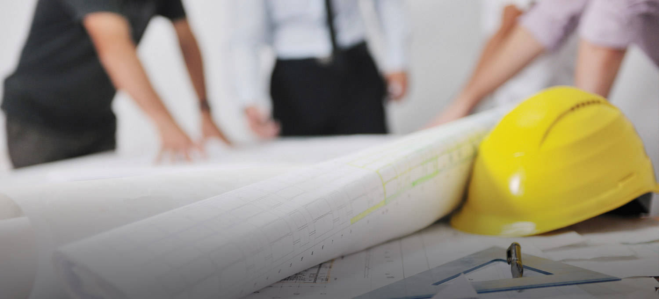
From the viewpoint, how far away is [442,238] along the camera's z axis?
0.74m

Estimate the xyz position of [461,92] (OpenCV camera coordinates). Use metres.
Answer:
(0.50, -0.21, 1.52)

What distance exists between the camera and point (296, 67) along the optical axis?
172 cm

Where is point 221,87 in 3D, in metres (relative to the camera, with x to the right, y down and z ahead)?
(-0.47, -0.27, 1.76)

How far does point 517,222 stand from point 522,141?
0.48 ft

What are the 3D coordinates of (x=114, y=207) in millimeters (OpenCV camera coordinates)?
(-320, 87, 600)

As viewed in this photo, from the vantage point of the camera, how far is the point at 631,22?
1014 millimetres

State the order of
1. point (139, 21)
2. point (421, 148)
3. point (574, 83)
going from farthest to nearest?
1. point (139, 21)
2. point (574, 83)
3. point (421, 148)

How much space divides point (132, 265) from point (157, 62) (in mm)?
1321

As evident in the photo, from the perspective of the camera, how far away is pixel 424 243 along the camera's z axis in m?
0.71

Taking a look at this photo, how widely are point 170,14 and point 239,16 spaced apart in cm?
28

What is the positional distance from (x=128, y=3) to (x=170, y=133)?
0.48 m

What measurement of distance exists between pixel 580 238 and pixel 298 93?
1.29 metres

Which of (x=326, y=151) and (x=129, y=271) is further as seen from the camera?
(x=326, y=151)

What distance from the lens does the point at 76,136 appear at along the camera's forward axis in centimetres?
142

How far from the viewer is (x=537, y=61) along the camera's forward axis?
1.34m

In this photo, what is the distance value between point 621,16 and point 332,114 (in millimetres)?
1059

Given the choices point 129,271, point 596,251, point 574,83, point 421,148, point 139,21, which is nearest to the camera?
point 129,271

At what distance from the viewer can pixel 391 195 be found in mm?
677

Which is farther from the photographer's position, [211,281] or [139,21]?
[139,21]

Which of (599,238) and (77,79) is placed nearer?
(599,238)

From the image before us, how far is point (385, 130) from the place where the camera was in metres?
1.68

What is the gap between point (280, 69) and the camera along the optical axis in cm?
175
